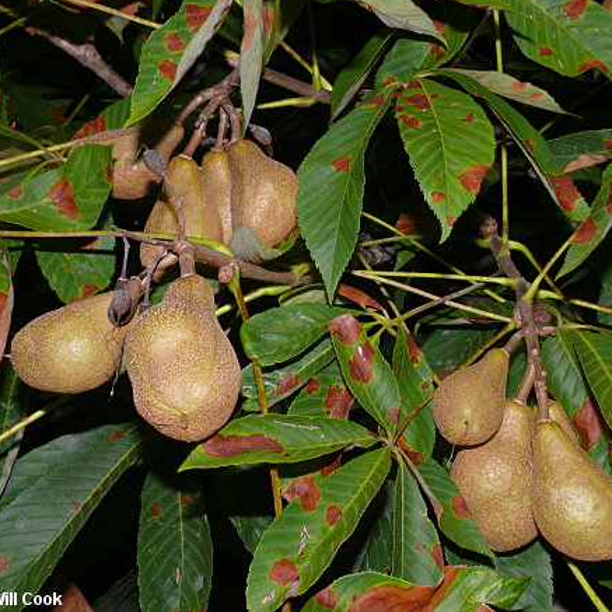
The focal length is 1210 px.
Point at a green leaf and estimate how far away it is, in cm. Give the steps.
Pixel: (336, 189)
Endpoints: (328, 293), (387, 86)
Span in the image = sqrt((387 - 328)^2 + (293 - 86)^2) = 215 px
Real span ≈ 8.7 cm
Distance = focal length * real span / span in the image = 1210 * 8.7 / 215 = 49.0 cm
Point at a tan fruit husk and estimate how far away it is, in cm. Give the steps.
Pixel: (182, 363)
Endpoints: (177, 280), (189, 440)
Span in the image = sqrt((189 - 177)^2 + (440 - 280)^2) = 160 px
Real span ≈ 5.9 cm
Distance = focal length * real span / span in the image = 1210 * 5.9 / 160 = 44.6 cm
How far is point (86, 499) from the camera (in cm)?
55.5
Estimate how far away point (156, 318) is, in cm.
44.7
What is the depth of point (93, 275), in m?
0.549
